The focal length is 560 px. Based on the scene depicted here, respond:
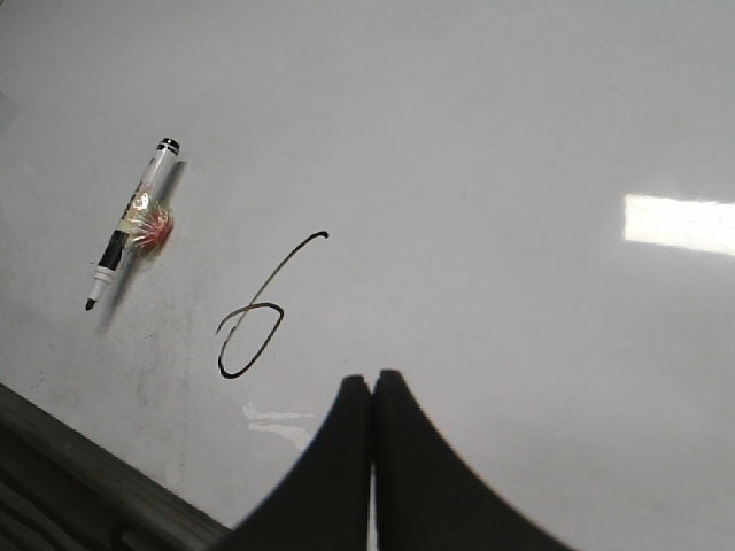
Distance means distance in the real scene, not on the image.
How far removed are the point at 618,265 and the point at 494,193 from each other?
76 mm

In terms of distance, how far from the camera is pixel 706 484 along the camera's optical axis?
0.208 metres

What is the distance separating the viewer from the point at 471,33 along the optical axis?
367 mm

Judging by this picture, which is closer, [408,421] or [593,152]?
[408,421]

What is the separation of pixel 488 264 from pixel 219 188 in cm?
22.9

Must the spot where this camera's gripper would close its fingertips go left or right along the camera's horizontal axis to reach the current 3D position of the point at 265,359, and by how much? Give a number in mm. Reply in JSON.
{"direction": "left", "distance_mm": 63}

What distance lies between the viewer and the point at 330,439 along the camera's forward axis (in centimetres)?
8.7

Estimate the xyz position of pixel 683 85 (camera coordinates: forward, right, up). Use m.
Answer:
(0.281, 0.154, 0.088)

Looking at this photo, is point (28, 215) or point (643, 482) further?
point (28, 215)

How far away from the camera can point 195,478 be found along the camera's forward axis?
31.6 cm

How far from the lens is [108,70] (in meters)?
0.583

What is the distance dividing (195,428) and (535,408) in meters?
0.197

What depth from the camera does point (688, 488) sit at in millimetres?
211

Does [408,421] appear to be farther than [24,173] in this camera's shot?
No

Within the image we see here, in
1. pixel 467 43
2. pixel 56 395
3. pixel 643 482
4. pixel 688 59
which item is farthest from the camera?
pixel 56 395

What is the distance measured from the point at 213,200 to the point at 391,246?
167 mm

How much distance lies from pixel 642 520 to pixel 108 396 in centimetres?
32.2

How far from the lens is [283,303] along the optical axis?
0.340 metres

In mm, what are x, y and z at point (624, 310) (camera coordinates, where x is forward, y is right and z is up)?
(248, 110, -21)

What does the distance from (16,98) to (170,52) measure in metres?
0.254

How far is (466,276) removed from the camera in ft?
0.952

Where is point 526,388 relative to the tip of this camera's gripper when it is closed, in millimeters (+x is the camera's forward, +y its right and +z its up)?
(136, 69, -24)

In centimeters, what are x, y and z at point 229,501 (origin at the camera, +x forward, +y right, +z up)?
(30.0, -7.6, -12.6)

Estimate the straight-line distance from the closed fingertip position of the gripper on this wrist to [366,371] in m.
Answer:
0.178

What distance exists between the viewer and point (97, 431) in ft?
1.209

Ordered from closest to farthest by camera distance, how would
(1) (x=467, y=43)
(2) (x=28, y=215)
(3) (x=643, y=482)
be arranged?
1. (3) (x=643, y=482)
2. (1) (x=467, y=43)
3. (2) (x=28, y=215)

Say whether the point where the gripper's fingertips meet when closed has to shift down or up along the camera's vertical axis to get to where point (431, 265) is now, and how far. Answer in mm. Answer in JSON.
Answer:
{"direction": "up", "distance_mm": 31}
